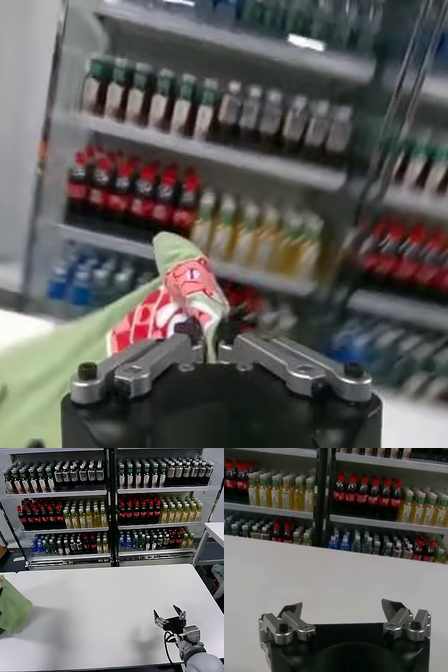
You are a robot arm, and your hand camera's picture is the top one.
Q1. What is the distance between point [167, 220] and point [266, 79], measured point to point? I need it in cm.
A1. 66.0cm

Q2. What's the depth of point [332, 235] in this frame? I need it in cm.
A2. 131.2cm

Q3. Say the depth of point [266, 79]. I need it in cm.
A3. 150.8cm

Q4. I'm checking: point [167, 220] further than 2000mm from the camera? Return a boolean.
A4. False

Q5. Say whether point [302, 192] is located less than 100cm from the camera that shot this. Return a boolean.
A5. False

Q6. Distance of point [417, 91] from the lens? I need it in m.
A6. 1.164m

